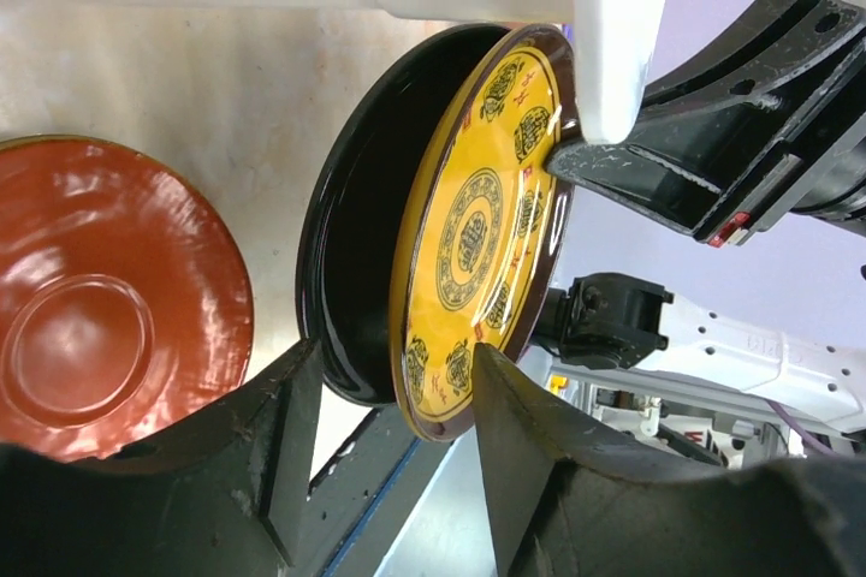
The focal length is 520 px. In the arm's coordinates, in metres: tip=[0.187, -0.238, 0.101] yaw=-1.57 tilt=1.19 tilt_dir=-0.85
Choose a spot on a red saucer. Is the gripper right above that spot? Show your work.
Red saucer: at (64, 305)
Going straight down, the gripper lands at: (393, 356)
Offset right in the image: about -0.046 m
Offset up in the image: about 0.015 m
Image right, in the arm's axes = (cos(yaw), sin(yaw)) = (cos(-1.57), sin(-1.57)) = (0.001, -1.000)
Image up, in the arm's axes = (-sin(yaw), cos(yaw)) = (1.000, 0.001)
Move = offset right * image right + offset up * image up = -0.046 * (0.001, -1.000) + 0.015 * (1.000, 0.001) = (0.015, 0.046) m
Goal = tip + move = (0.187, -0.238) + (0.015, 0.046) = (0.202, -0.192) m
Distance to move = sqrt(0.015^2 + 0.046^2) = 0.048 m
Lined up (within 0.02 m)? 0.048 >= 0.02, so no
